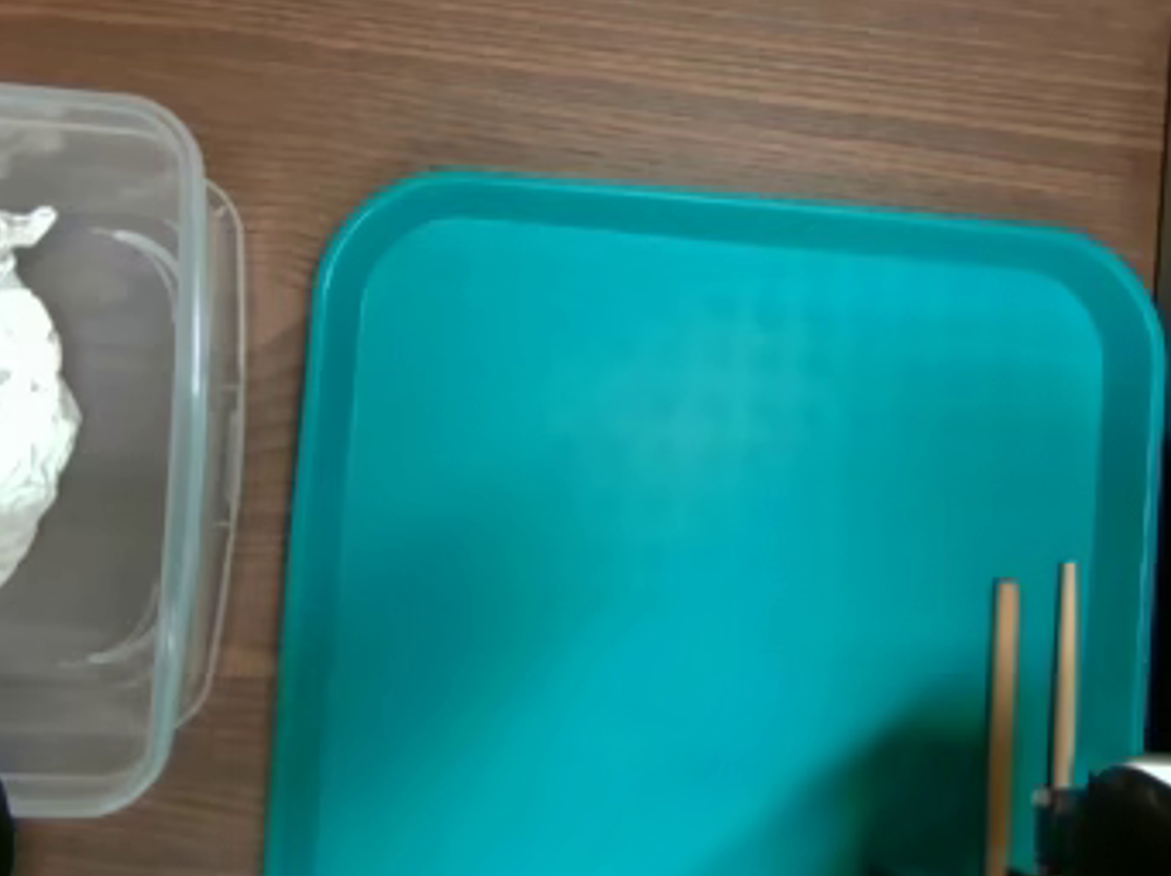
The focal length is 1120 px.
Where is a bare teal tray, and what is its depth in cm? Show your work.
Location: (712, 424)
Edge pixels: (289, 595), (1145, 658)
Apparent size = sqrt((1145 - 289)^2 + (658 - 595)^2) = 858 px
Actual size: about 30.5 cm
Distance = focal length * actual size / apparent size = 1120 * 30.5 / 858 = 39.8 cm
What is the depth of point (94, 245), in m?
0.38
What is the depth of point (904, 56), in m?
0.41
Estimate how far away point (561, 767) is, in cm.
39.3
